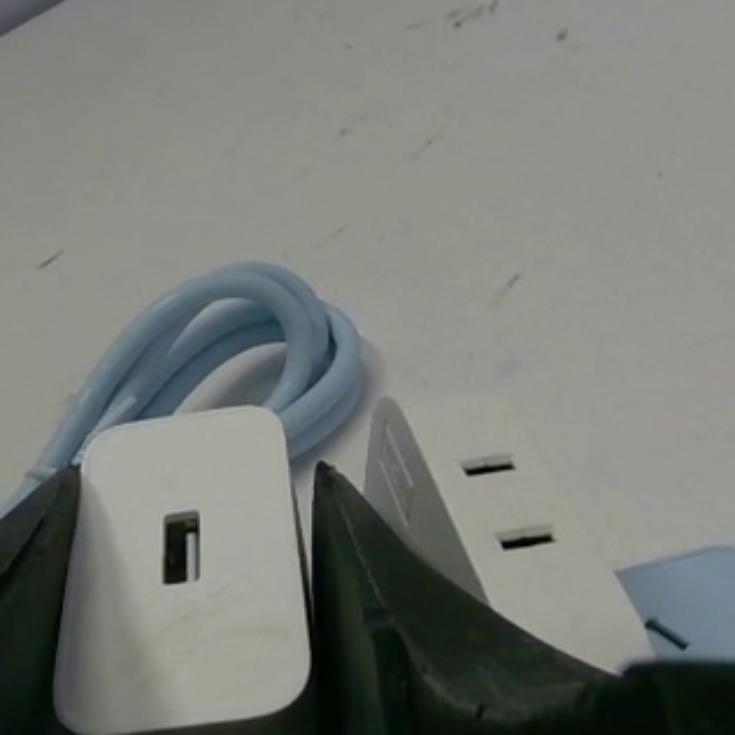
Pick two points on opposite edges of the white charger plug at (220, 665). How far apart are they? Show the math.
Actual span ≈ 3.1 cm
Edge pixels: (54, 684), (311, 656)
Span in the image = √((311 − 54)² + (684 − 656)²) = 259 px
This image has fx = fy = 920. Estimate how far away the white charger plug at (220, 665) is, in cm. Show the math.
Distance = focal length × actual span / span in the image = 920 × 3.1 / 259 = 11.0 cm
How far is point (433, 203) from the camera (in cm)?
34.2
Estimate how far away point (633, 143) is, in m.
0.34
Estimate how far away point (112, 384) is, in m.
0.26
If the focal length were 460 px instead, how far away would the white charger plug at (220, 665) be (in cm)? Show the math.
Distance = focal length × actual span / span in the image = 460 × 3.1 / 259 = 5.5 cm
